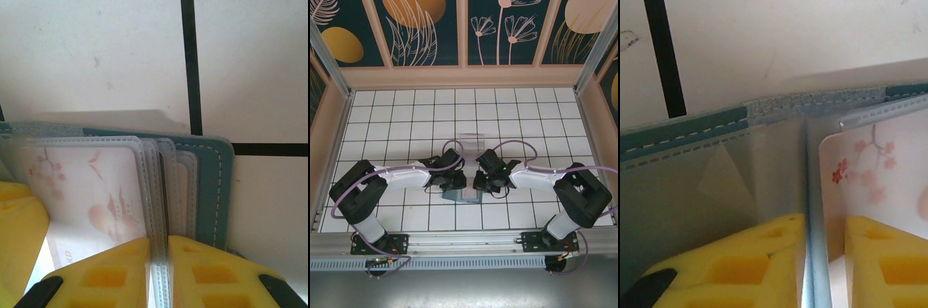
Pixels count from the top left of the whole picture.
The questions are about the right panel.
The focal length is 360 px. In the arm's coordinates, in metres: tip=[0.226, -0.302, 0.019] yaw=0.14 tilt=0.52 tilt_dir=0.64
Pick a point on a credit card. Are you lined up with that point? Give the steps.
Credit card: at (913, 171)
Spot straight below the gripper: (825, 232)
Offset right in the image ≈ 0.027 m
Offset up in the image ≈ 0.012 m
Image right, in the arm's axes = (cos(yaw), sin(yaw)) = (cos(0.14), sin(0.14)) = (0.990, 0.140)
Image up, in the arm's axes = (-sin(yaw), cos(yaw)) = (-0.140, 0.990)
Move = offset right · image right + offset up · image up = 0.027 · (0.990, 0.140) + 0.012 · (-0.140, 0.990) = (0.025, 0.016) m
New position = tip + move = (0.226, -0.302) + (0.025, 0.016) = (0.251, -0.286) m
Distance to move = √(0.025² + 0.016²) = 0.030 m
Lined up (within 0.02 m)? 0.030 ≥ 0.02, so no
